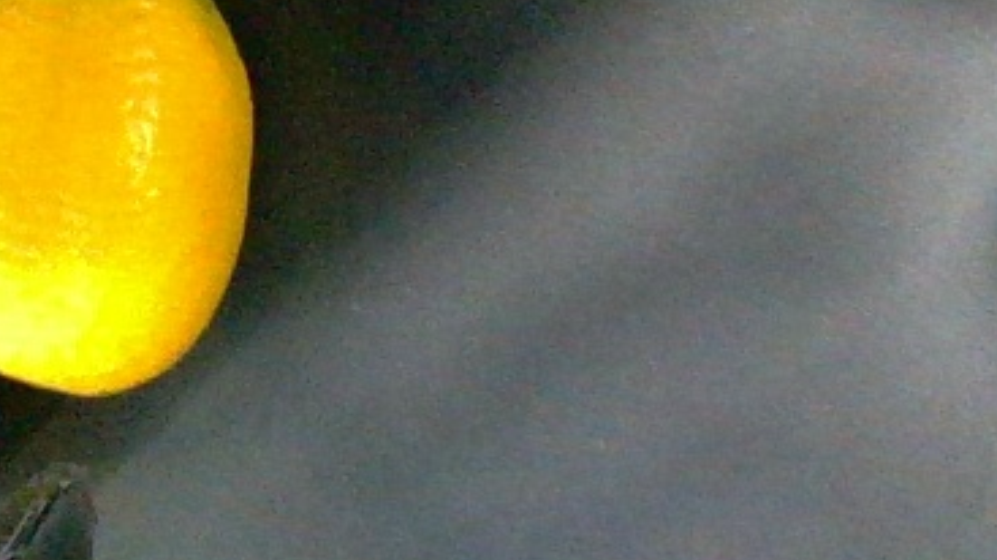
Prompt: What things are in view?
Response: A glossy yellow rounded object, a blurry grey surface with dark shadows, and a dark tip at the bottom left corner.

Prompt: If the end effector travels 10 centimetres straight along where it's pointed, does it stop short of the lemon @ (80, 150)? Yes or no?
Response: No.

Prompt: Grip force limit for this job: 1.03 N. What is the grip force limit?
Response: 1.03 N

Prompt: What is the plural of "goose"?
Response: Geese

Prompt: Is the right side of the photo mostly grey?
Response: Yes, the right side is mostly a blurry grey.

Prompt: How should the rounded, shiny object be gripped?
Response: Close on it gently around its sides so it isn't squashed or allowed to roll away.

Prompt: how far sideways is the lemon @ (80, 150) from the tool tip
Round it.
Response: Laterally, the lemon @ (80, 150) lies away from the gripper tips by 7 centimetres to the left.

